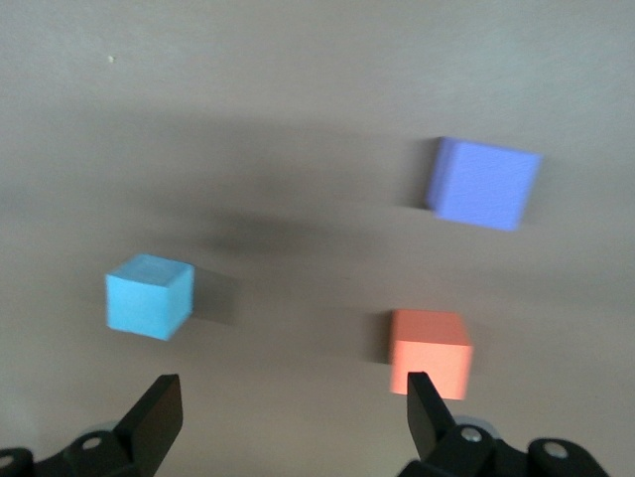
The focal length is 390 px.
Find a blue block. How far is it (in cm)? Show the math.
Location: (151, 288)
Edges: (106, 286), (192, 304)
Size in pixels = sqrt((192 - 106)**2 + (304 - 286)**2) = 88 px
Actual size ~ 8.8 cm
Distance from the camera = focal length * actual size / size in pixels = 390 * 8.8 / 88 = 39.0 cm
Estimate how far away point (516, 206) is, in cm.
29.5
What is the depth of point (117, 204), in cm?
40.1
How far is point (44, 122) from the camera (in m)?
0.380
